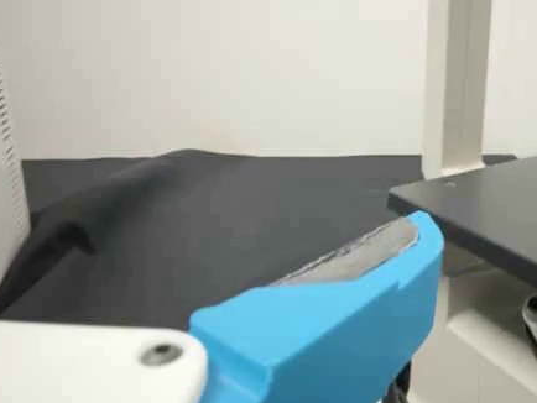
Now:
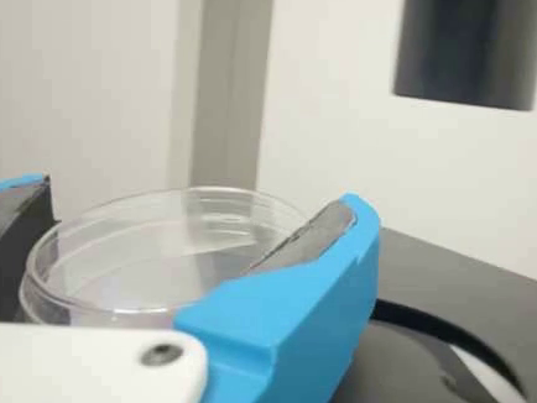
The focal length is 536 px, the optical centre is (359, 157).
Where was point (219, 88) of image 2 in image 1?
[454, 120]
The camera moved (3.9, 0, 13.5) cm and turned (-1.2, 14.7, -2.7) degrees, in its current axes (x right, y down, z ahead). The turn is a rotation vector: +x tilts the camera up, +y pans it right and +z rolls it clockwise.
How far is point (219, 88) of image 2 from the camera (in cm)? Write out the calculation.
Same point in image 1: (454, 120)
Lens distortion: small
With the camera's turn undone = (454, 120) rotated by (1.2, -14.7, 2.7) degrees = (317, 110)
Disparity in x = 317 - 219 = 98 px
Pixels from centre = 317 - 359 = -42 px
Depth = (focal length * move right - pixels from centre * move ahead) / disparity = (536 * 3.9 - (-42) * 13.5) / 98 = (2090.4 - (-567)) / 98 = 2657.4 / 98 = 27.1 cm
